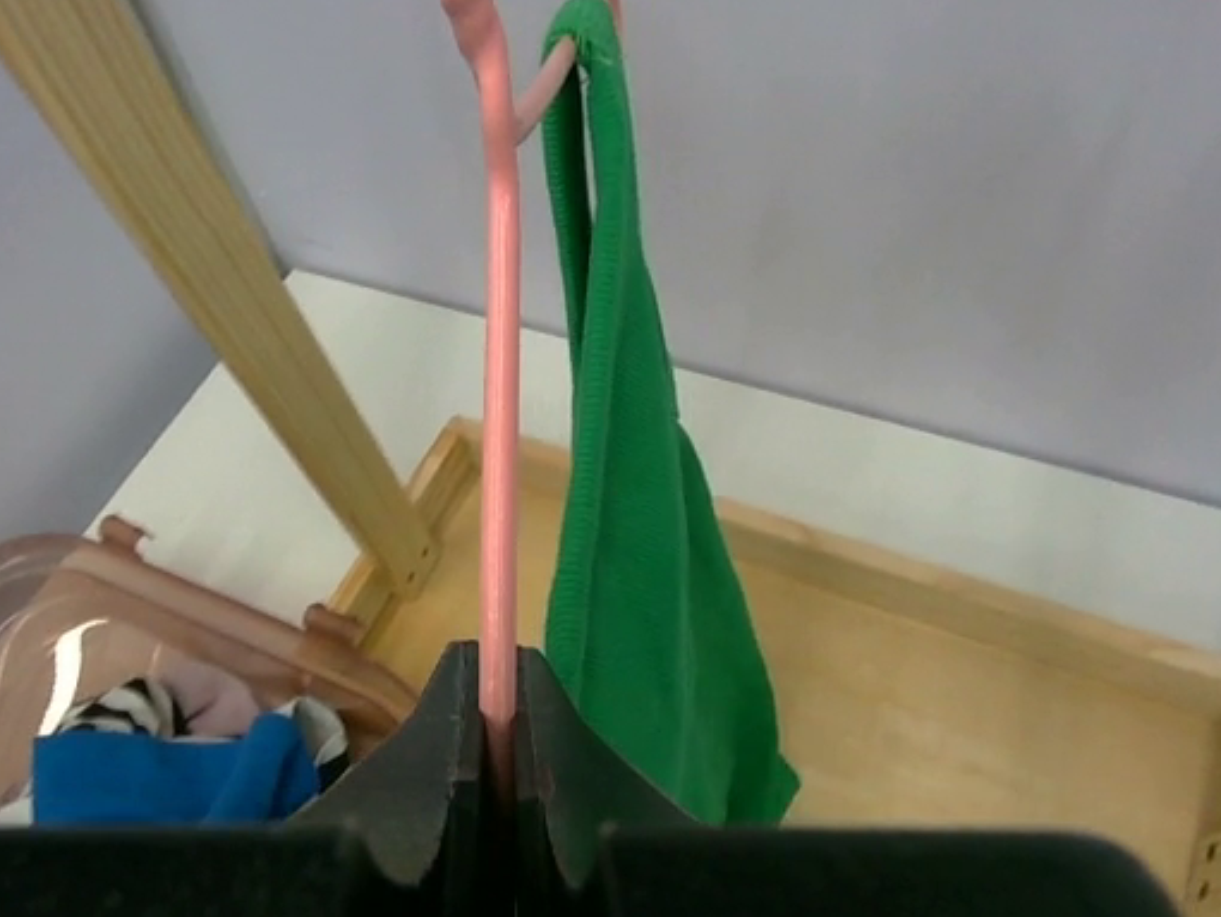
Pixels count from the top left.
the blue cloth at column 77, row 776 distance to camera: 53.6 cm
